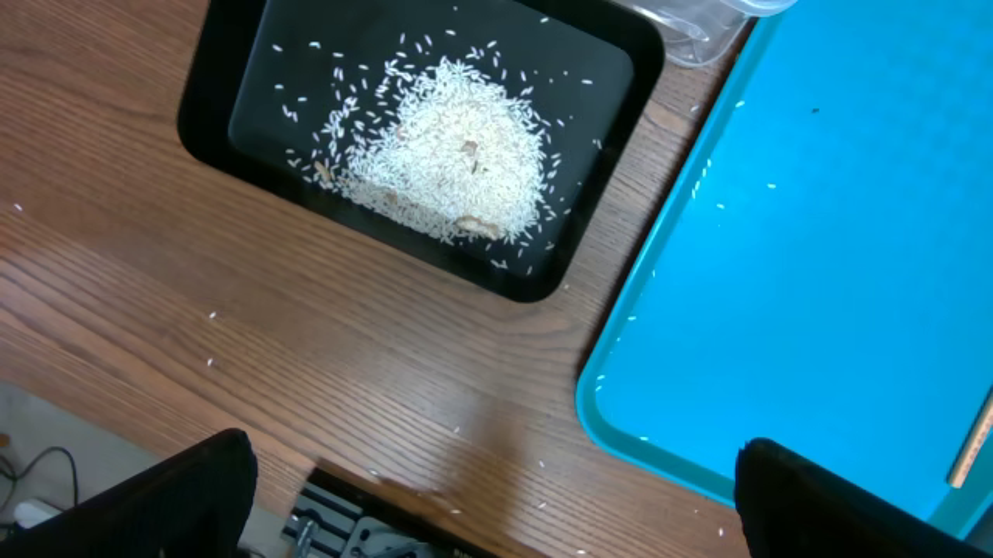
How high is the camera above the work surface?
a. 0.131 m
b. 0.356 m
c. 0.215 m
b
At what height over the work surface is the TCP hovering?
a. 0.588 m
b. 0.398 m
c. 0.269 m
c
